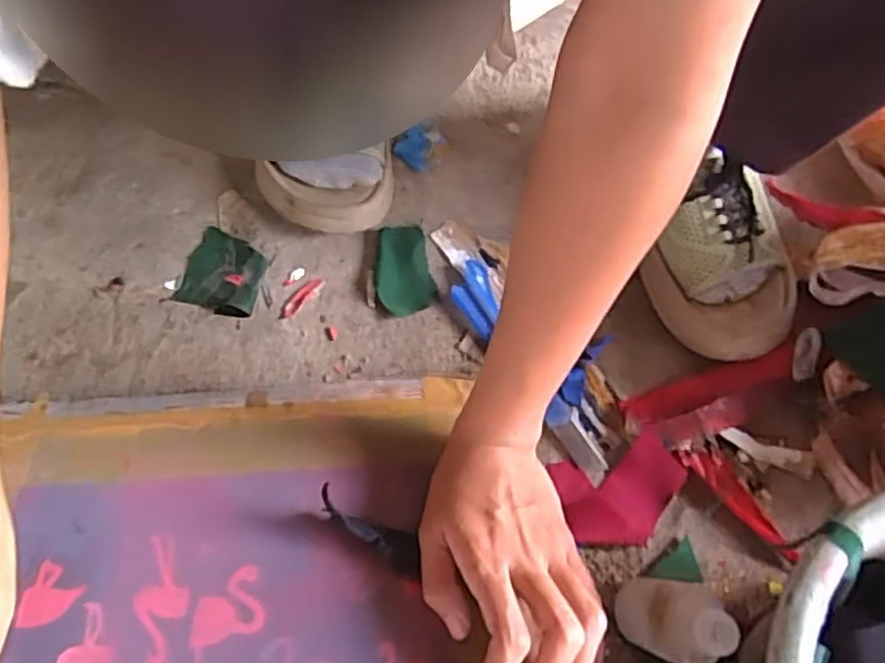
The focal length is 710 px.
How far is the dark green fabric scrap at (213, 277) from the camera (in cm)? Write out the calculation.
Edges: (240, 238), (209, 311)
Actual span ≈ 5.9 cm
Apparent span = √((240 - 209)² + (311 - 238)²) = 79 px
Distance = focal length × actual span / apparent span = 710 × 5.9 / 79 = 53.0 cm
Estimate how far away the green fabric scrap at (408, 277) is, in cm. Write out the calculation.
Edges: (404, 225), (404, 317)
Actual span ≈ 6.9 cm
Apparent span = 317 - 225 = 92 px
Distance = focal length × actual span / apparent span = 710 × 6.9 / 92 = 53.2 cm
